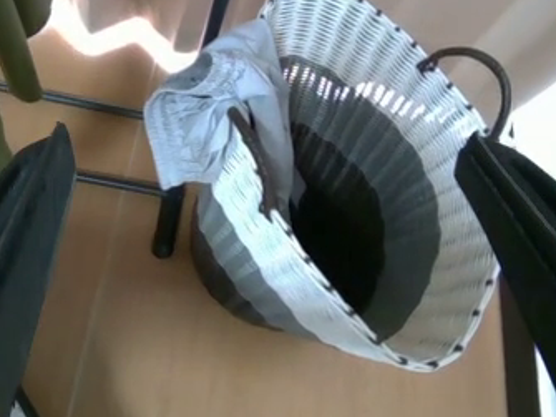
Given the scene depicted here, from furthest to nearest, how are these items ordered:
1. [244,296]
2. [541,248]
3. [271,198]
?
[244,296]
[271,198]
[541,248]

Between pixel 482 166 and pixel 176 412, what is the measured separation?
0.848m

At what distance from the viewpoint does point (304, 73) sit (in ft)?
2.811

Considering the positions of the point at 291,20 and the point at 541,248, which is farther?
the point at 291,20

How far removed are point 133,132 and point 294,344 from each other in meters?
0.512

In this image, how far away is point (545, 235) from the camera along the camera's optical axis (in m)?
0.146

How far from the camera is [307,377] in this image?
98.9 cm

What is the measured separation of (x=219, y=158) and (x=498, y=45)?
0.759 m

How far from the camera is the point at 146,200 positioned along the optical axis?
3.329ft

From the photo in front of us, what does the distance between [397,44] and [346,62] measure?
0.094 metres

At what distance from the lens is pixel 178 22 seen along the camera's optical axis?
1.069 meters

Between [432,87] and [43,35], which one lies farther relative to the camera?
[43,35]

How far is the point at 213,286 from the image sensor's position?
92.7 centimetres

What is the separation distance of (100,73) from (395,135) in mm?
618

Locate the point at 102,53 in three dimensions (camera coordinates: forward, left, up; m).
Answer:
(1.082, 0.366, 0.322)

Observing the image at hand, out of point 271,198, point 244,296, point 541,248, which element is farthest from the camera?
point 244,296

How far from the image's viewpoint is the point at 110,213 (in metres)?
0.990

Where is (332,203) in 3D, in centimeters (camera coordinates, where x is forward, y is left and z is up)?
(101.5, -10.1, 1.0)

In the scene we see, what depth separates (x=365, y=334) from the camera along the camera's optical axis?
0.575m

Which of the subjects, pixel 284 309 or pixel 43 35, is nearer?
pixel 284 309

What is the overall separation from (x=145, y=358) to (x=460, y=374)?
0.594 metres

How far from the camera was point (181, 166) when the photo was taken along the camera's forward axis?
0.646 m

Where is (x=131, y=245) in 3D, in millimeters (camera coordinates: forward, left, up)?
(981, 269, -68)
